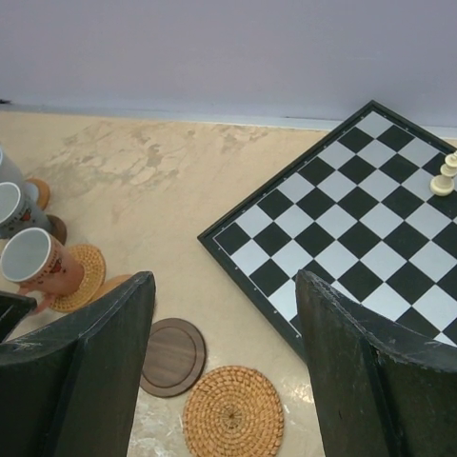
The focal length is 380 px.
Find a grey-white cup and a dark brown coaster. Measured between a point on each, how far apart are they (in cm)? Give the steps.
Grey-white cup: at (6, 212), depth ~ 50.9 cm
Dark brown coaster: at (172, 357), depth ~ 43.0 cm
Gap in the image plane ~ 29.5 cm
Depth gap = 50.9 - 43.0 = 7.9 cm
Distance = sqrt(gap in the image plane**2 + depth gap**2) = sqrt(29.5**2 + 7.9**2) = 30.5 cm
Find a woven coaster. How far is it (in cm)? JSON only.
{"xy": [89, 276], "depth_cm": 50.9}
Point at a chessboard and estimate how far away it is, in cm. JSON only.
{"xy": [370, 220], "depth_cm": 43.9}
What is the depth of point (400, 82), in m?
0.486
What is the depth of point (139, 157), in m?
0.602
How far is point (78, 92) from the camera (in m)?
0.697
